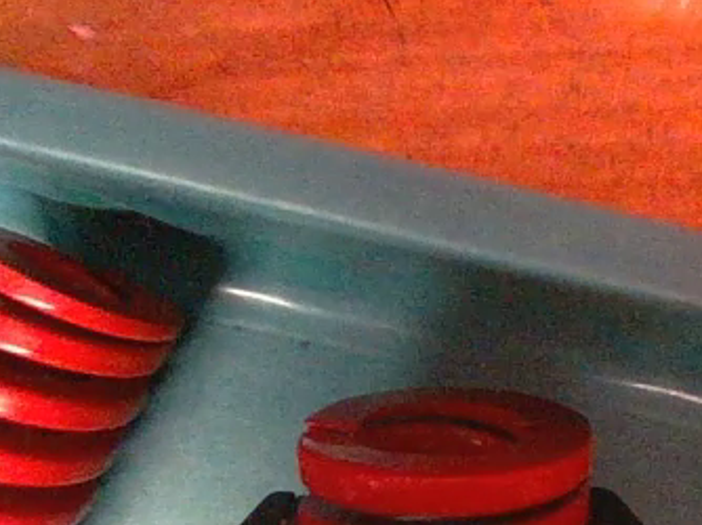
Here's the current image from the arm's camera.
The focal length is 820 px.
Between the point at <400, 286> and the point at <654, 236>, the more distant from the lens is the point at <400, 286>.
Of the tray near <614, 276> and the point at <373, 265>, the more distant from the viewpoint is the point at <373, 265>.
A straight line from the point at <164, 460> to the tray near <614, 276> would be 9 cm long.
